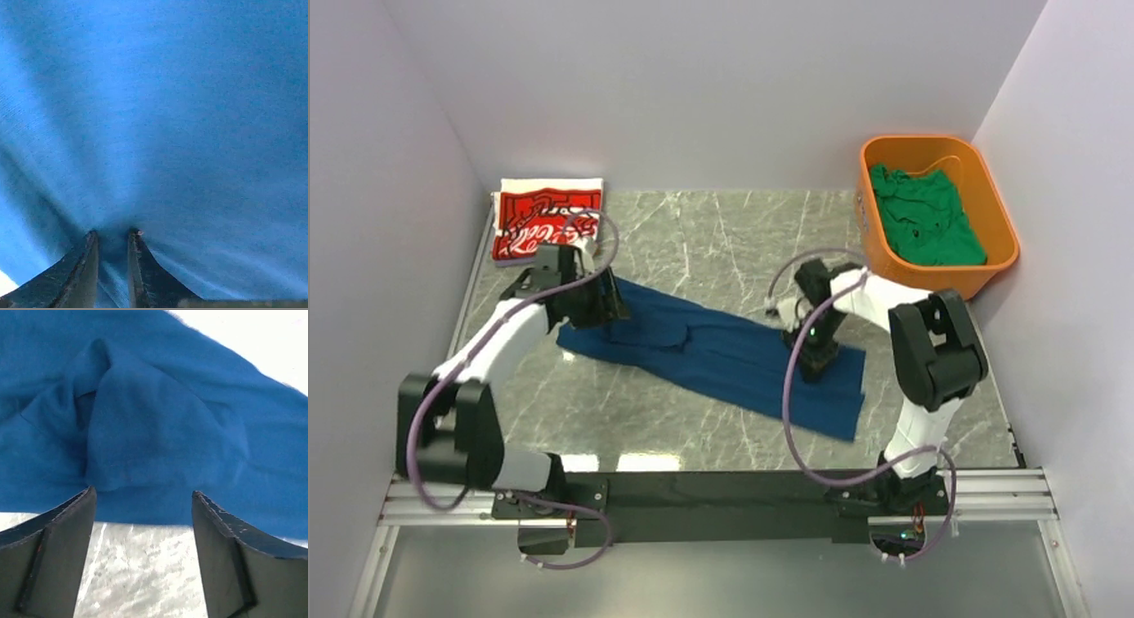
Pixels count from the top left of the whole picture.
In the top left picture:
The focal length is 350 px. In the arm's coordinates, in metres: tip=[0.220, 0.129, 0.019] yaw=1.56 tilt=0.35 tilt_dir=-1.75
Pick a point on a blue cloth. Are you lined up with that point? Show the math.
Blue cloth: pixel (205, 103)
Where the gripper would land: (112, 239)
Error right in the image ≈ 0.028 m
Error up in the image ≈ 0.067 m
Image right, in the arm's axes = (cos(yaw), sin(yaw)) = (cos(1.56), sin(1.56)) = (0.011, 1.000)
Image up, in the arm's axes = (-sin(yaw), cos(yaw)) = (-1.000, 0.011)
Move = error right × image right + error up × image up = 0.028 × (0.011, 1.000) + 0.067 × (-1.000, 0.011) = (-0.067, 0.029) m
Goal = tip + move = (0.220, 0.129) + (-0.067, 0.029) = (0.153, 0.158) m
Length of the move = √((-0.067)² + 0.029²) = 0.073 m
Lined up (within 0.02 m)? 0.073 ≥ 0.02, so no
